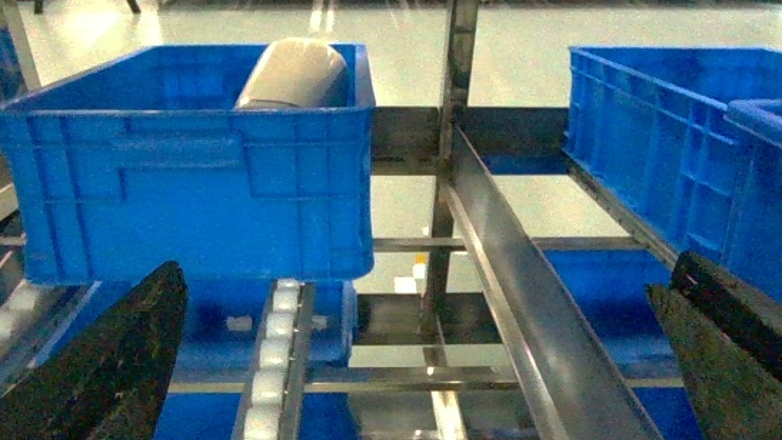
The blue crate closer than 8 inches to the fingertips? Reply YES or NO.
Answer:
NO
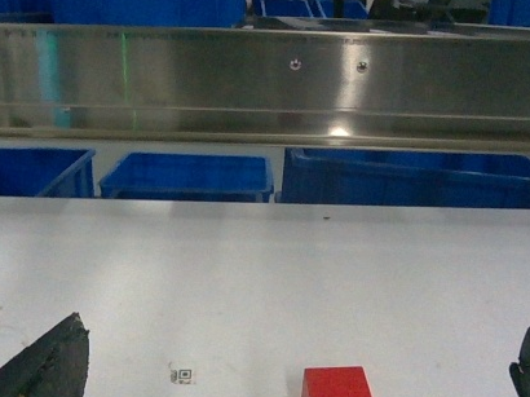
The marker closer than 22 inches to the fingertips? Reply YES or NO.
Answer:
YES
